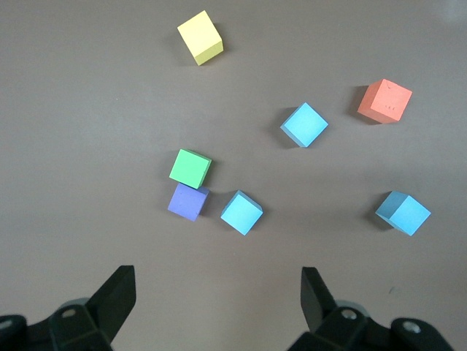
### In terms of the image's left and right, which way does the orange block @ <384, 102> go to reach the light blue block @ <305, 124>?
left

### In the frame, is the purple block @ <187, 201> to the right or to the left of the orange block @ <384, 102>?
left

### Against the light blue block @ <305, 124>, is the yellow block @ <201, 38> positioned right or left in this shot?
left

### The light blue block @ <305, 124> is where the green cube @ <190, 168> has to end up. Which way does it move, left or right?
right

### Is a finger opening of 10 cm too small for the orange block @ <384, 102>? (Y/N)
N

